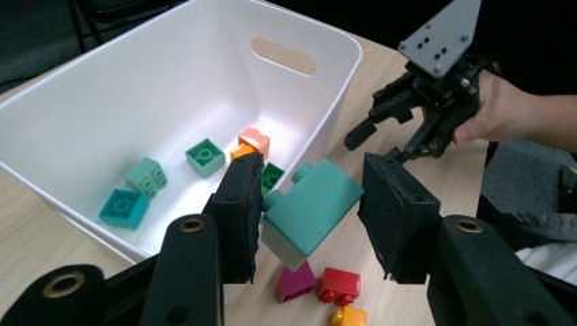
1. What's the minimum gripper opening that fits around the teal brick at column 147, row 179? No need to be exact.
0.03 meters
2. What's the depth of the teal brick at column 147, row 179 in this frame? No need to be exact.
0.29 meters
